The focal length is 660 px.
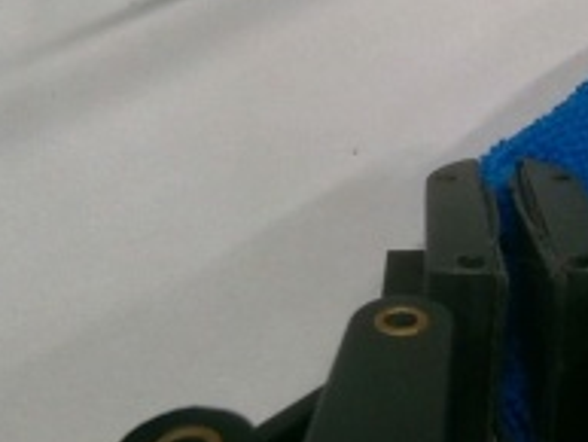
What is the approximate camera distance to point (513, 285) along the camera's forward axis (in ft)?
0.275

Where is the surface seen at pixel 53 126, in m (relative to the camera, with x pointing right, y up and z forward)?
(-0.040, 0.017, 0.124)

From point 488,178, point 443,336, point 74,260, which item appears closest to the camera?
point 443,336

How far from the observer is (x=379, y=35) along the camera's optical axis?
13.1 cm

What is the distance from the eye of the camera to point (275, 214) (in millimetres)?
116

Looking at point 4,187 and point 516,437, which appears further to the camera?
point 4,187

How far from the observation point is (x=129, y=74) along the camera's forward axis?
128 mm

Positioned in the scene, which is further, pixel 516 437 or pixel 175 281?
pixel 175 281

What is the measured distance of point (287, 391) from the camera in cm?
10.4

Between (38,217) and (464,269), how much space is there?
7.4cm

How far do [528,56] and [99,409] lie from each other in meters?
0.100

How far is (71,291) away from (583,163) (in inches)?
3.20

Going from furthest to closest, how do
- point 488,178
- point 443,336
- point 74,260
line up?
point 74,260 > point 488,178 > point 443,336

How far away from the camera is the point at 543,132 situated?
9.6cm

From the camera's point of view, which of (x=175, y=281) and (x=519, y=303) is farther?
(x=175, y=281)

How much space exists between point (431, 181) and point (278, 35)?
0.055 metres

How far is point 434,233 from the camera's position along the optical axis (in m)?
0.080

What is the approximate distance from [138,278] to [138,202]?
13 mm

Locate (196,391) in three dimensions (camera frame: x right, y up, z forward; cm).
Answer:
(-1.4, -2.5, 10.5)

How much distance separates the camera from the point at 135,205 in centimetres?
11.7

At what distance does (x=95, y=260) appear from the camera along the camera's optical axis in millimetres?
114

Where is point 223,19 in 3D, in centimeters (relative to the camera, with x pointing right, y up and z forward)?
(-1.3, 3.9, 13.3)

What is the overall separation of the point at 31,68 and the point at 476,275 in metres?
0.094
